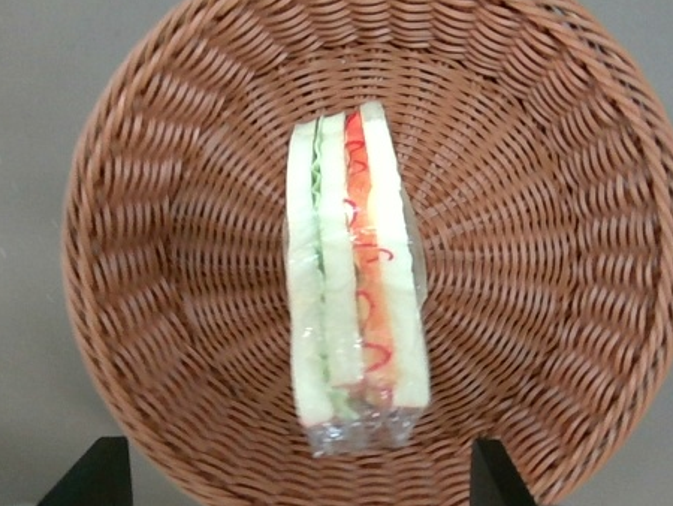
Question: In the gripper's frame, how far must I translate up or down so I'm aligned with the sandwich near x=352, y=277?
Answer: Up by 38 mm.

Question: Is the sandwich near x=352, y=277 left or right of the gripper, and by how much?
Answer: Right by 14 mm.

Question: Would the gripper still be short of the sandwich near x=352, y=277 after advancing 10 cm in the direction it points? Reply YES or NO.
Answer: NO.

